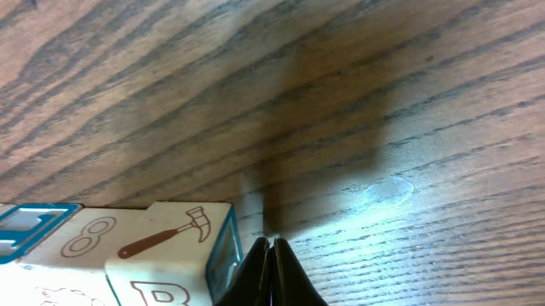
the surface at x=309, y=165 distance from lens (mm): 88
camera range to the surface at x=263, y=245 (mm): 85
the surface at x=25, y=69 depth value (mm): 86
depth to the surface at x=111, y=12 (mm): 75
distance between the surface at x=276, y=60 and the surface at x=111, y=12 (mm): 47
